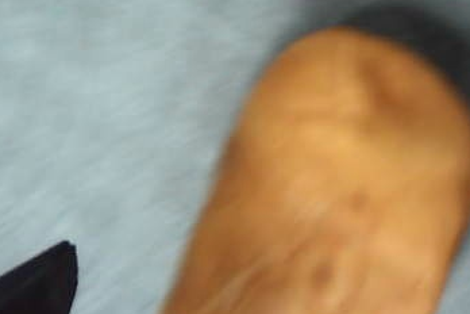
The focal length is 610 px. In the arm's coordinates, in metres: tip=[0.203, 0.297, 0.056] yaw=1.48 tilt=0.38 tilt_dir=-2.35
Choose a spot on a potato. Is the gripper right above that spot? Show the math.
Potato: at (331, 226)
Where the gripper would land: (288, 259)
Offset right in the picture ≈ 0.011 m
Offset up in the picture ≈ 0.011 m
Picture right, in the arm's axes = (cos(yaw), sin(yaw)) = (cos(1.48), sin(1.48)) = (0.091, 0.996)
Picture up, in the arm's axes = (-sin(yaw), cos(yaw)) = (-0.996, 0.091)
Move = offset right × picture right + offset up × picture up = 0.011 × (0.091, 0.996) + 0.011 × (-0.996, 0.091) = (-0.010, 0.012) m
New position = tip + move = (0.203, 0.297) + (-0.010, 0.012) = (0.193, 0.309) m
Length of the move = √((-0.010)² + 0.012²) = 0.016 m
Lined up (within 0.02 m)? 0.016 < 0.02, so yes
